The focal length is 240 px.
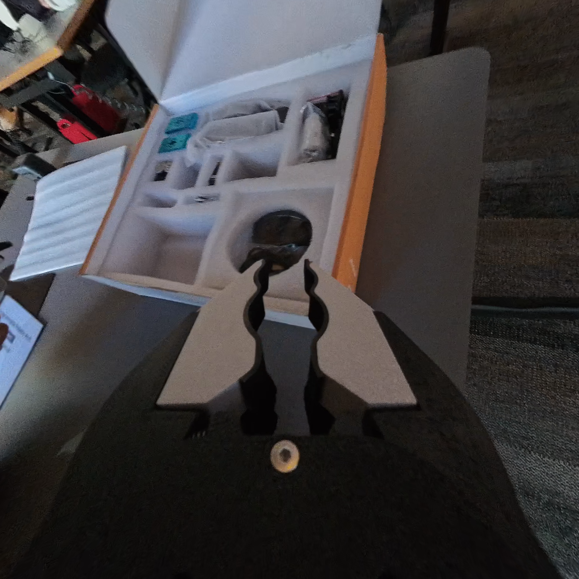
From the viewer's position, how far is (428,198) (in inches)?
10.16

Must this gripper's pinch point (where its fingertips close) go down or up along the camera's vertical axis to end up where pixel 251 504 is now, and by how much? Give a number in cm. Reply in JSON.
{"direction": "down", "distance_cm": 5.3}

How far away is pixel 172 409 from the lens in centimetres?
6.2

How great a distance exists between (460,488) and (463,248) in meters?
0.240

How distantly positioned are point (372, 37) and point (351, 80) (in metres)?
0.037

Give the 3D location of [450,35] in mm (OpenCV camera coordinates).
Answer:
(803, -1264, 1208)

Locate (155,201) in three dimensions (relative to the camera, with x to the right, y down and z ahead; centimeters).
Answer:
(-19.6, -12.8, 35.5)

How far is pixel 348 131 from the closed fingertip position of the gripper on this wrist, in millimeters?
172

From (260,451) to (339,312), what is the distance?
0.186ft

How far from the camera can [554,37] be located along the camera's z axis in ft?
3.326

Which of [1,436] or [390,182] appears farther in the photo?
[1,436]

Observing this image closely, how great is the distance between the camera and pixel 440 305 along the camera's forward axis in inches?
8.87

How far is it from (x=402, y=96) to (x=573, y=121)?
1.150 meters

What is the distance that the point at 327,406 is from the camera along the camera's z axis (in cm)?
7.4

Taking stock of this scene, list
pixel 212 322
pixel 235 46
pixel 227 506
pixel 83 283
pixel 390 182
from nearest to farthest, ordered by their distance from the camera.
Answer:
pixel 227 506 < pixel 212 322 < pixel 390 182 < pixel 235 46 < pixel 83 283

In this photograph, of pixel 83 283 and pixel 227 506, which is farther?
pixel 83 283

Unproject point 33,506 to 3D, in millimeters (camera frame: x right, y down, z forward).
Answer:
(-358, 304, 340)

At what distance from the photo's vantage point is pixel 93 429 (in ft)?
0.191

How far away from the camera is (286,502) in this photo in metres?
0.043

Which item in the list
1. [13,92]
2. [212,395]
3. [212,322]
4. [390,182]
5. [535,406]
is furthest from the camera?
[13,92]

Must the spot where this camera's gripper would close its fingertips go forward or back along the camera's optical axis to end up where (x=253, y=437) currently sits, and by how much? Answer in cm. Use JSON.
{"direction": "back", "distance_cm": 9.9}

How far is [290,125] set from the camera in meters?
0.268

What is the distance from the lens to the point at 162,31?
1.194ft

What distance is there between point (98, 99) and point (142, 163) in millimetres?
2922

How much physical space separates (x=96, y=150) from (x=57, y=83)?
4.373 feet

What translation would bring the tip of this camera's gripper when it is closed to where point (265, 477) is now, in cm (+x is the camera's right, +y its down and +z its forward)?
(-0.4, 5.1, -10.6)
